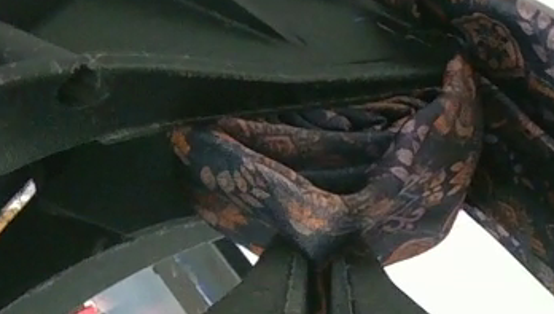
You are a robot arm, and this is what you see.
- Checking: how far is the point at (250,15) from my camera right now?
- ~142 millimetres.
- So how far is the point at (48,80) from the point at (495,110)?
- ~91 millimetres.
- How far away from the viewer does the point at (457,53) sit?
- ~147 millimetres.
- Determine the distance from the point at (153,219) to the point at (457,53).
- ~77 millimetres.
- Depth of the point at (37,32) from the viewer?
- ~135 millimetres.
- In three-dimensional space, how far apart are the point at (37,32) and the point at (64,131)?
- ~25 millimetres.
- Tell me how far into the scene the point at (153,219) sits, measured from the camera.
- ~158 millimetres.
